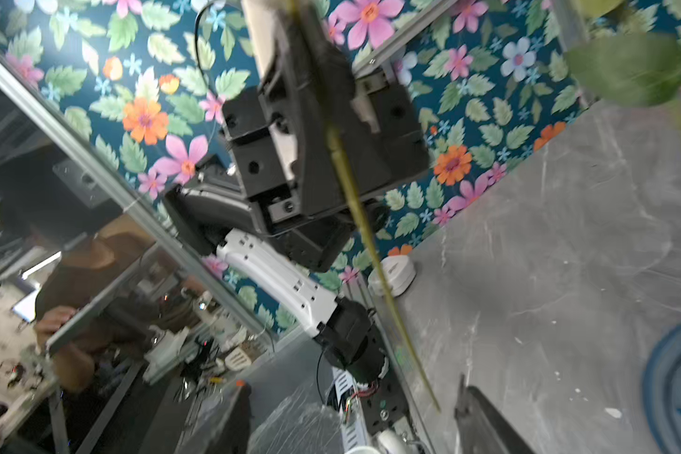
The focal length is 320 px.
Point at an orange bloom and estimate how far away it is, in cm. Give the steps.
Location: (144, 117)
Edges: (124, 117), (167, 124)
Size in the image = √((167 − 124)² + (124 − 117)²) = 44 px
True size ≈ 8.9 cm
Distance from the camera = focal length × true size / size in the image = 320 × 8.9 / 44 = 64.7 cm
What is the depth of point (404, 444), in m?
0.391
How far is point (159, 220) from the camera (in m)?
0.745
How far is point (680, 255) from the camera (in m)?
0.392
